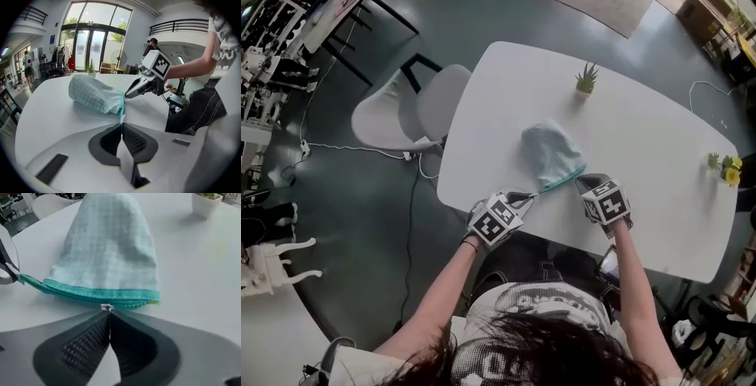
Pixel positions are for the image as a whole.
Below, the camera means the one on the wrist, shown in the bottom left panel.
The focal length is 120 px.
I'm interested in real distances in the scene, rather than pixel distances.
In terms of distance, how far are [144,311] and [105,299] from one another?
0.143ft

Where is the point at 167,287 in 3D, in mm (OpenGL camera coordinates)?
(55, 1, -142)

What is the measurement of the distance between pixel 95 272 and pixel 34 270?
14.1 centimetres

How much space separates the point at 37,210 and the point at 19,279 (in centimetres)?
60.9

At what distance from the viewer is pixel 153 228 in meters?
0.199

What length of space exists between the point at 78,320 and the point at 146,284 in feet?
0.235

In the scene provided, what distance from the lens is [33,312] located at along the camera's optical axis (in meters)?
0.147

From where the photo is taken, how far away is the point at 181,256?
0.160 m

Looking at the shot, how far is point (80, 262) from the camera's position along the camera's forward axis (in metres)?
0.141

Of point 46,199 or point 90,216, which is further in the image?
point 46,199

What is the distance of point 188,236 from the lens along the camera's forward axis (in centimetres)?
17.6

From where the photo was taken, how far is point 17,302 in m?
0.157

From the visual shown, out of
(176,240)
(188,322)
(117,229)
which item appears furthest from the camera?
(176,240)

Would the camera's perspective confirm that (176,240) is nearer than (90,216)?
No

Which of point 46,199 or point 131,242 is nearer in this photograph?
point 131,242

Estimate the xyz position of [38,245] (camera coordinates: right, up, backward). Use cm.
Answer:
(-19.1, 9.0, -22.9)

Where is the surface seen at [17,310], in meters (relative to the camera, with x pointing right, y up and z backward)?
(-0.148, -0.042, -0.150)

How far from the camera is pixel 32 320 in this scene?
0.465ft

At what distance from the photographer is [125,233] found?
13.6cm

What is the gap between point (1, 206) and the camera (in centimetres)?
210.6

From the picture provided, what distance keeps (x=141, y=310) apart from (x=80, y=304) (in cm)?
7.1

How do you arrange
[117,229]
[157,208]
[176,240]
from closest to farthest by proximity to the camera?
1. [117,229]
2. [176,240]
3. [157,208]
